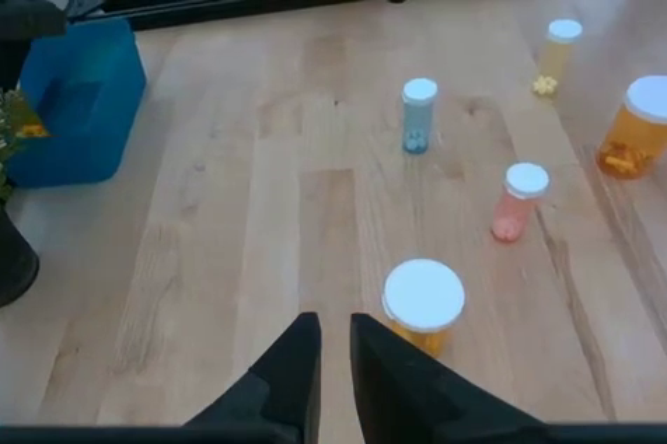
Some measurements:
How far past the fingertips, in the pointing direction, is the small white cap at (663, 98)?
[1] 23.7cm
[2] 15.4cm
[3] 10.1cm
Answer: 1
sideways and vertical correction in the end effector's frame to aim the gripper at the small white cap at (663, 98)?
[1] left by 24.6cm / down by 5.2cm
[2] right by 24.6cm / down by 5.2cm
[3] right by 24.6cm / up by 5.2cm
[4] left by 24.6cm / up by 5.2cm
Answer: 3
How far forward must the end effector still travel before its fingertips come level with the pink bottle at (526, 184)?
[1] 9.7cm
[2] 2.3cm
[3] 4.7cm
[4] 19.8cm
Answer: 4
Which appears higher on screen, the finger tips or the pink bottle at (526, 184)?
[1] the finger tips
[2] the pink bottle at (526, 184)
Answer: 2
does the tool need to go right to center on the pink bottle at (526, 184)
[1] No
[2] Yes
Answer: 2
